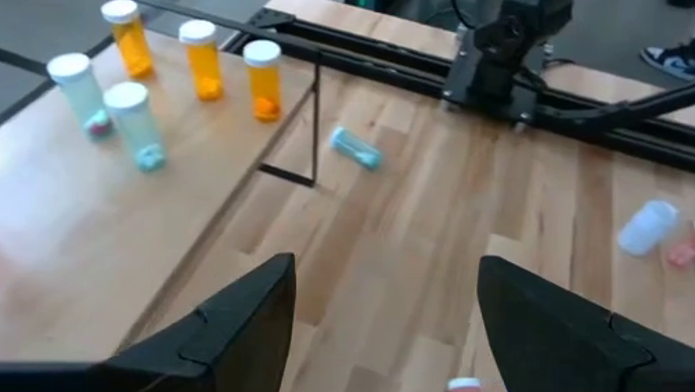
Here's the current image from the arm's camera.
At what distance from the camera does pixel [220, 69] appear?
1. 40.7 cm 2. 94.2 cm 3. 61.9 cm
1. 40.7 cm
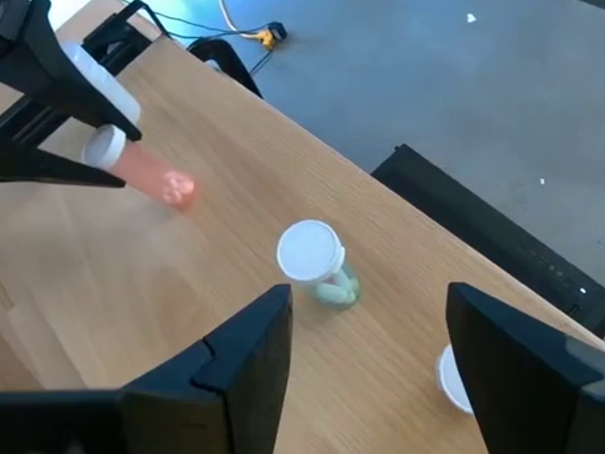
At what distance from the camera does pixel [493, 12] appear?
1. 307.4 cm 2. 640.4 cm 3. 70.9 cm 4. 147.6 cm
4. 147.6 cm
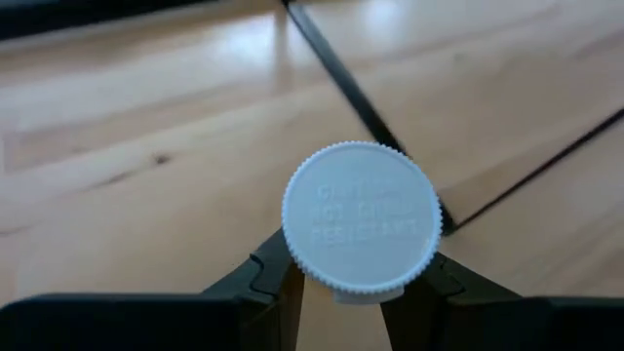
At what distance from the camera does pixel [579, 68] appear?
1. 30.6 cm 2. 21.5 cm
2. 21.5 cm
